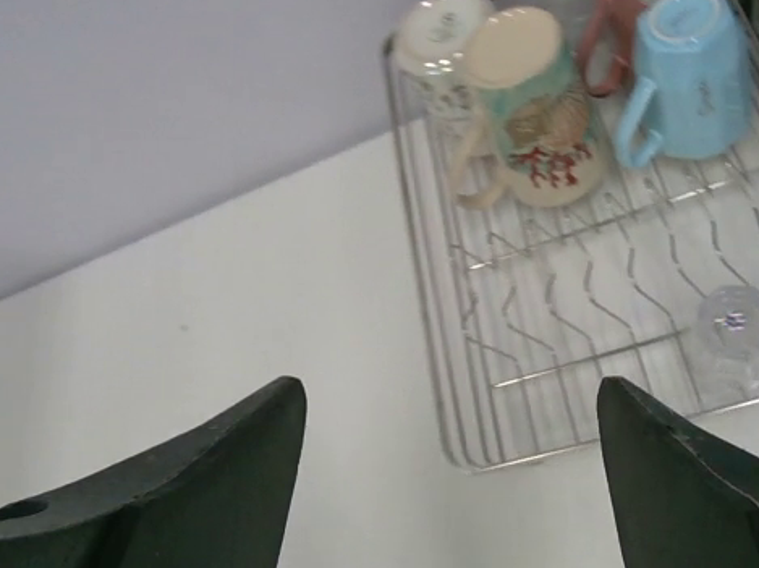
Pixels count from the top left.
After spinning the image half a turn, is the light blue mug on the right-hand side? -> No.
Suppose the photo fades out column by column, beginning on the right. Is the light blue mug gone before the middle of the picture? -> Yes.
